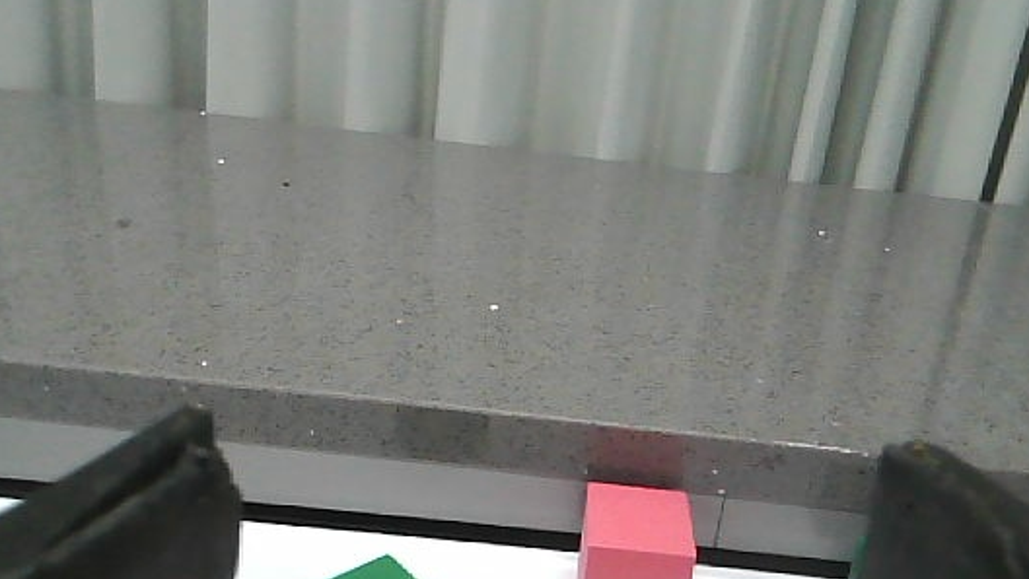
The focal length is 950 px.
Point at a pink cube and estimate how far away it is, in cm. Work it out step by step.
Location: (638, 550)
Opposite edges: (579, 556), (692, 568)
Size in pixels = √((692 - 579)² + (568 - 556)²) = 114 px
Real size ≈ 6.1 cm
Distance = focal length · real size / size in pixels = 950 · 6.1 / 114 = 50.8 cm
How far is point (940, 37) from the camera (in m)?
1.127
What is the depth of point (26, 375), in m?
0.565
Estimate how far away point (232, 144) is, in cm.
103.3
